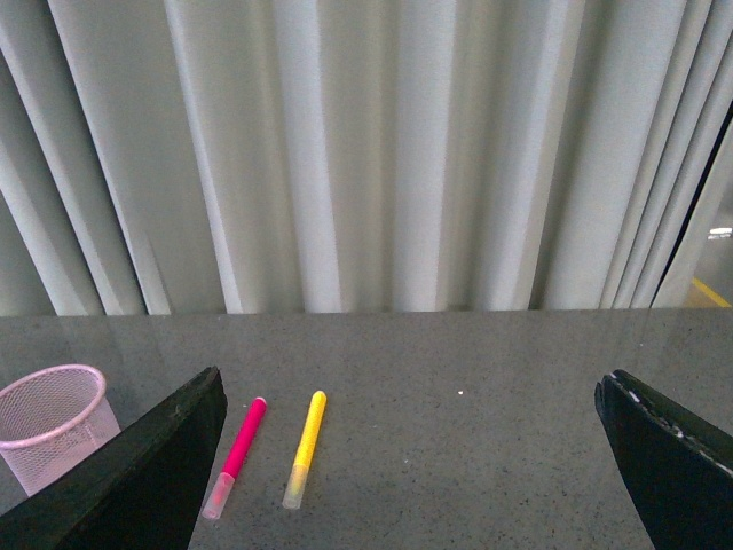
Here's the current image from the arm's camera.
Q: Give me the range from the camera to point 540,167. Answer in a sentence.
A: From where the picture was taken, point 540,167 is about 54.3 centimetres away.
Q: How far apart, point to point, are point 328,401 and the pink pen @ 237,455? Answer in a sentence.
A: Going straight from point 328,401 to the pink pen @ 237,455 covers 11.4 centimetres.
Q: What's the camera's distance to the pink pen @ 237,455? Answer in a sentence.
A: The z-distance from the camera to the pink pen @ 237,455 is 42.3 centimetres.
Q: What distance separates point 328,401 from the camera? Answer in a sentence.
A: In camera coordinates, point 328,401 has a depth of 50.0 centimetres.
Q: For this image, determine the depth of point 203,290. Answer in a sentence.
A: In this image, the depth of point 203,290 is roughly 70.7 centimetres.
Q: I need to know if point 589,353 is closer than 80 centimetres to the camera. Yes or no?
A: yes
